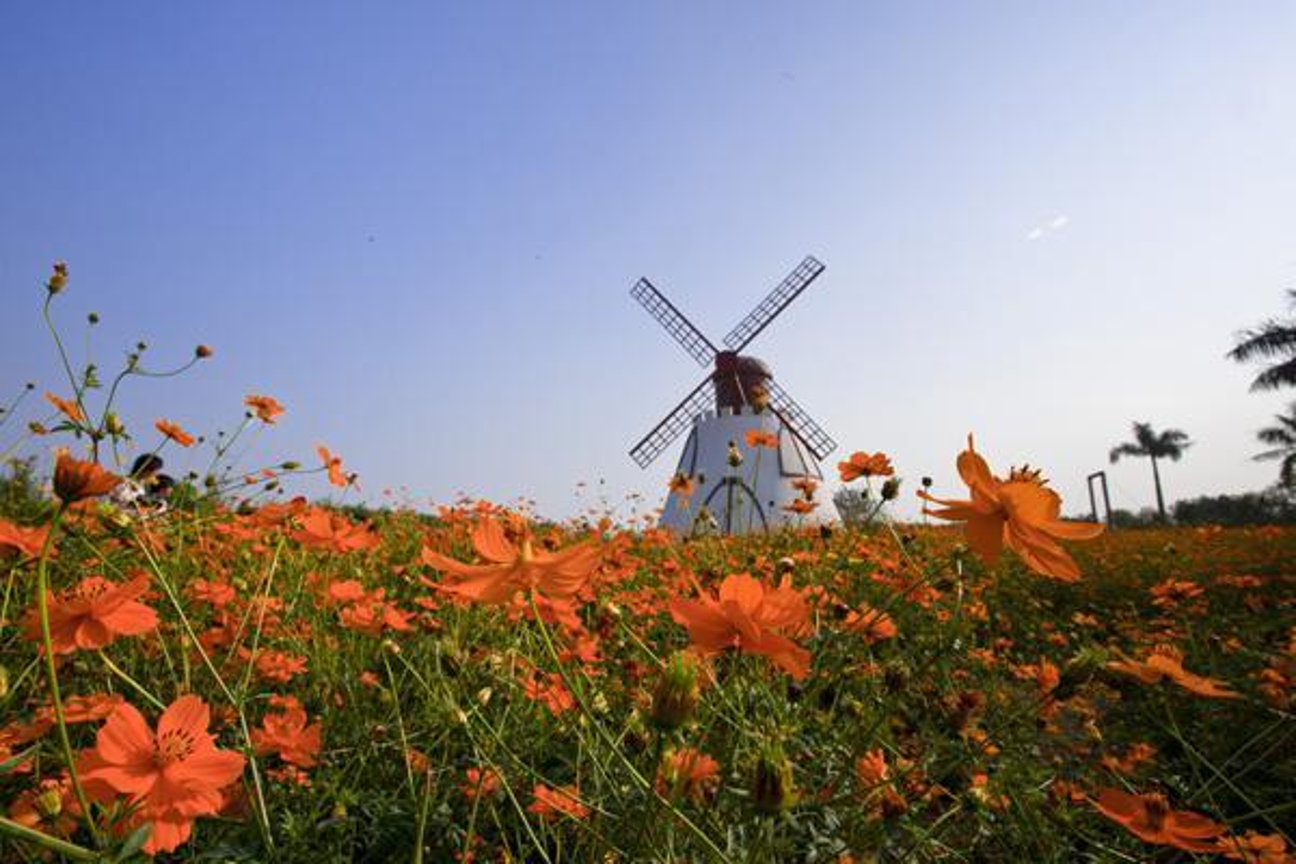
**Question:** Now determine: the orange flower cluster at (515, 567) or the unopened bud at (675, 692), which is farther from the camera? Answer in a sentence.
**Answer:** The orange flower cluster is further away.

**Question:** Tell me the actual length of the unopened bud at (675, 692). Measure in cm. Tell me briefly.
**Answer:** Roughly 2.1 cm at its longest.

**Question:** Tell me how far into the scene the orange flower at (1014, 517) sits, measured from the camera. Measure in cm. Answer in a sentence.
**Answer:** I'd say 30.5 cm.

